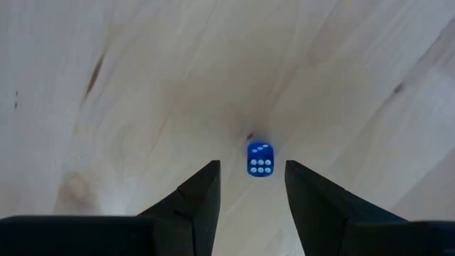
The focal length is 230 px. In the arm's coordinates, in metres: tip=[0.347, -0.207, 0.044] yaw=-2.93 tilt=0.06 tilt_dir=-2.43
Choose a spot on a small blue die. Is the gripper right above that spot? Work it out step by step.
Small blue die: pixel (259, 155)
Going straight down, the gripper lands at: (247, 157)
Offset right in the picture ~ 0.006 m
Offset up in the picture ~ 0.002 m
Picture right, in the arm's axes = (cos(yaw), sin(yaw)) = (cos(-2.93), sin(-2.93)) = (-0.978, -0.210)
Picture up, in the arm's axes = (-sin(yaw), cos(yaw)) = (0.210, -0.978)
Move = offset right * picture right + offset up * picture up = 0.006 * (-0.978, -0.210) + 0.002 * (0.210, -0.978) = (-0.005, -0.003) m
New position = tip + move = (0.347, -0.207) + (-0.005, -0.003) = (0.342, -0.210) m
Length of the move = sqrt((-0.005)**2 + (-0.003)**2) = 0.006 m
Lined up (within 0.02 m)? 0.006 < 0.02, so yes
